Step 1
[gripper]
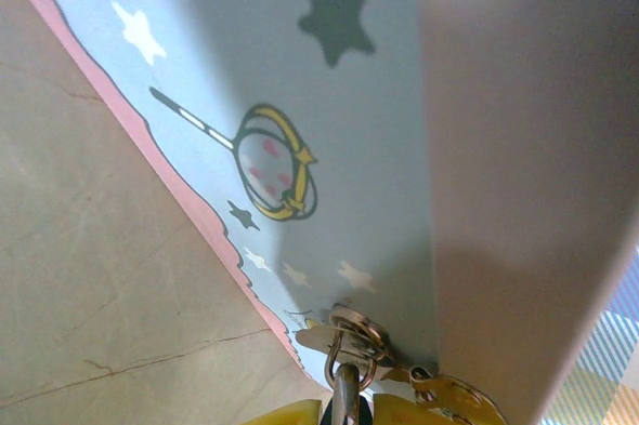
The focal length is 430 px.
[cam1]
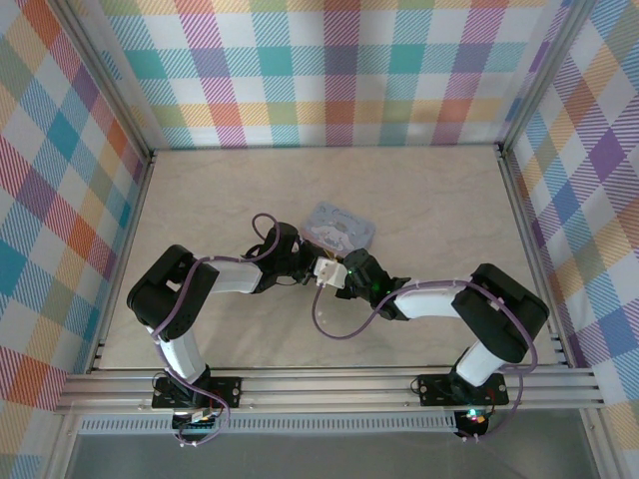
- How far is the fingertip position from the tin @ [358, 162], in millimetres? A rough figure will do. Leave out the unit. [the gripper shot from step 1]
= 63
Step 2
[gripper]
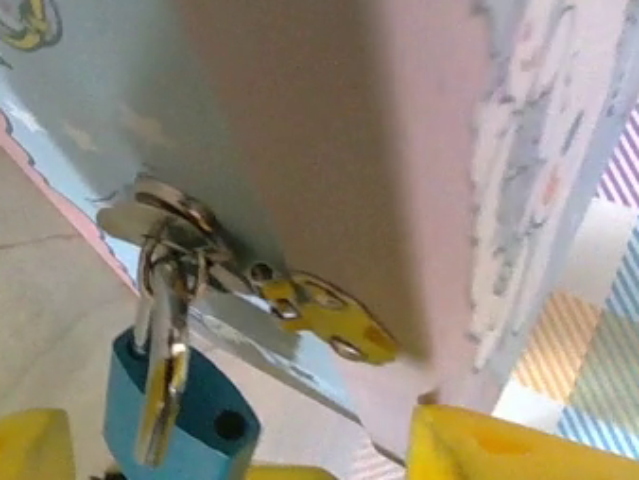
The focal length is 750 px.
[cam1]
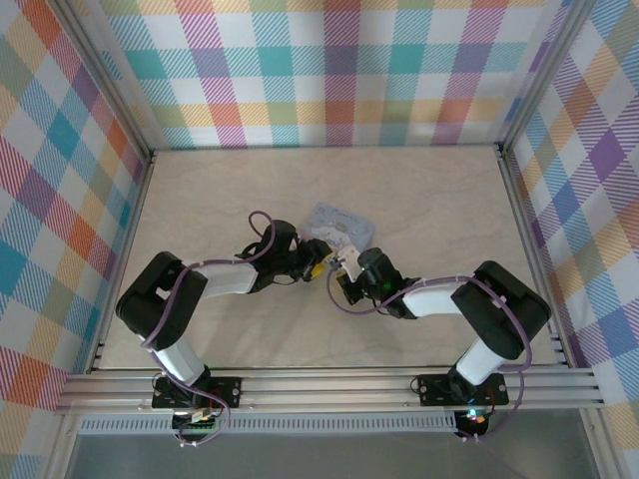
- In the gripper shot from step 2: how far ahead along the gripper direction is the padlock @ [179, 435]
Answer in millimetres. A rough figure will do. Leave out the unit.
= 9
